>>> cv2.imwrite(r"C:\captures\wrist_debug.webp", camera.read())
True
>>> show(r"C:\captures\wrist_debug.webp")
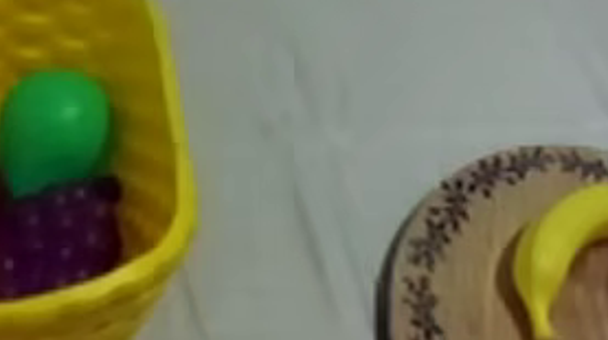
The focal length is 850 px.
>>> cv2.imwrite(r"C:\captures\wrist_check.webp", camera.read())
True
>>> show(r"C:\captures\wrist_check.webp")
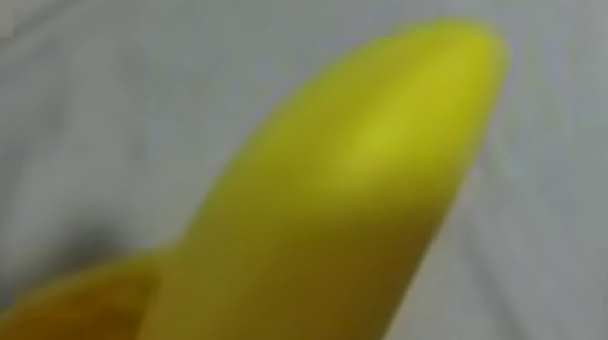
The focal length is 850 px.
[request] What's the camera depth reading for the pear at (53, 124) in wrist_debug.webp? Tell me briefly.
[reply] 411 millimeters.
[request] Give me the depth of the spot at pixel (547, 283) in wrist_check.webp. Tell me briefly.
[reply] Maybe 423 millimeters.
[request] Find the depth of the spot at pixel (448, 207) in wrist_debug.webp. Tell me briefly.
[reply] It's 499 millimeters away.
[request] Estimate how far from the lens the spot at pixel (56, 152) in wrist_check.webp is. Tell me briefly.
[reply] Depth: 462 millimeters.
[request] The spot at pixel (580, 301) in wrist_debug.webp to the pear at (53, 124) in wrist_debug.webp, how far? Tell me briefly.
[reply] Estimated: 310 millimeters.
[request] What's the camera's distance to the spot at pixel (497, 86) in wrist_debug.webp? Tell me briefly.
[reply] I'd say 605 millimeters.
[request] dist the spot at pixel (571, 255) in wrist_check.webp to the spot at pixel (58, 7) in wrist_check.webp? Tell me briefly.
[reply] About 317 millimeters apart.
